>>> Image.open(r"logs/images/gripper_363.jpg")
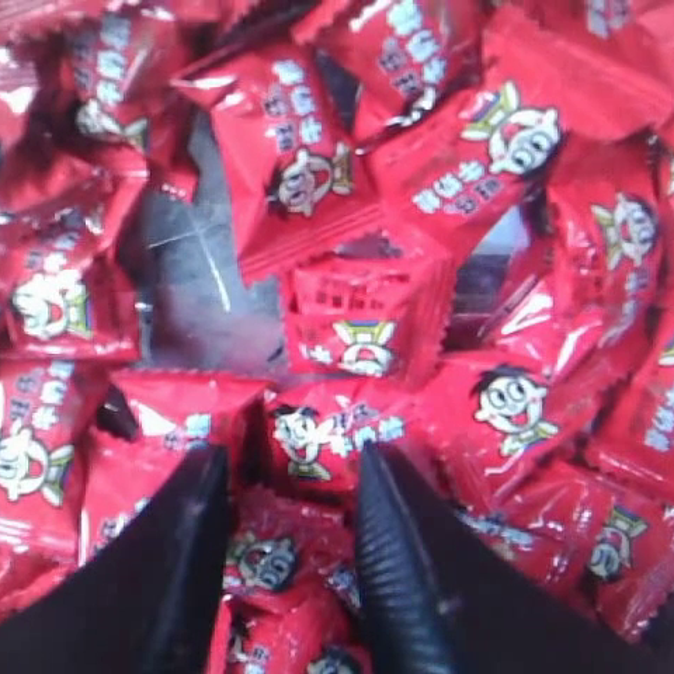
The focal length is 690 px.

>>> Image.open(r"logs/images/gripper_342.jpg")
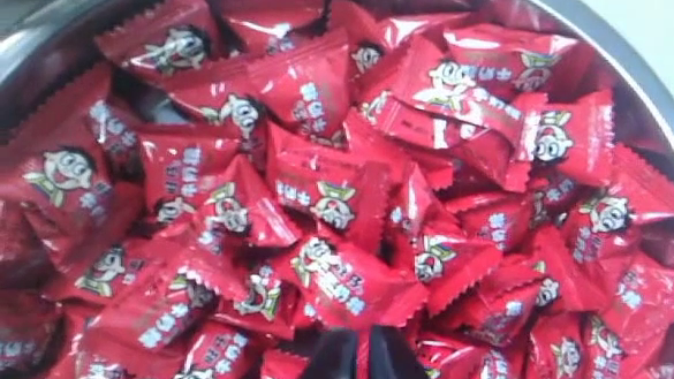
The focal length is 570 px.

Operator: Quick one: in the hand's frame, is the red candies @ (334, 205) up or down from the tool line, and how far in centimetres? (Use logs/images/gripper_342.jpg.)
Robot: up 2.0cm
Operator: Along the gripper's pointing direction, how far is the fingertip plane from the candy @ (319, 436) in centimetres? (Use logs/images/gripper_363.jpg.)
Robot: 1.3cm
